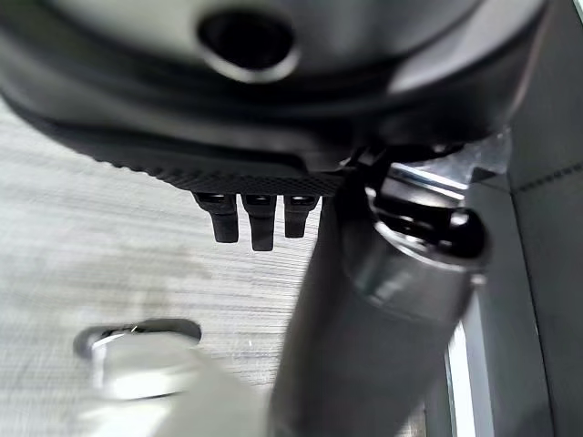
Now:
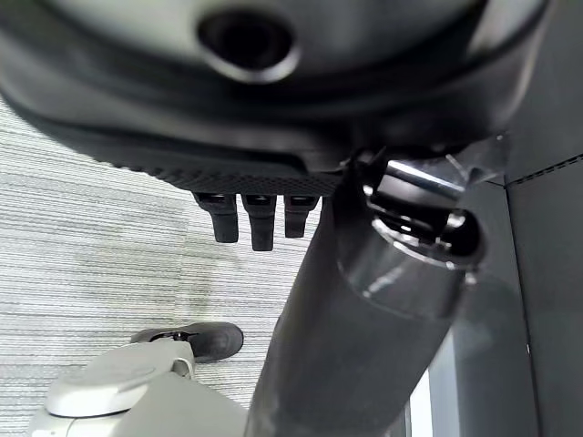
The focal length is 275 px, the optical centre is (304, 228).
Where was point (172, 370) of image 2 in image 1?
hidden
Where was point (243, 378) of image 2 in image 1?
hidden
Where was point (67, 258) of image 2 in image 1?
[159, 238]
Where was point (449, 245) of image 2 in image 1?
on the gripper
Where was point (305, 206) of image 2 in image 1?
on the gripper
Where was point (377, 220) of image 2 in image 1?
moved
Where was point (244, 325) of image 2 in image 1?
hidden
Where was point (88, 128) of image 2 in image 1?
on the gripper
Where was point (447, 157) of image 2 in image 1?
on the gripper
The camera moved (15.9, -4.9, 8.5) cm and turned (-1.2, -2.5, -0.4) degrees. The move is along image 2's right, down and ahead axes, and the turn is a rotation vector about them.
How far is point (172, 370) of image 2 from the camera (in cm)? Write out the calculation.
Match in image 1: hidden, so can't triangulate
Depth ≈ 25.0 cm
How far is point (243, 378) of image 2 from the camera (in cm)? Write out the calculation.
Match in image 1: hidden, so can't triangulate
Depth ≈ 58.1 cm
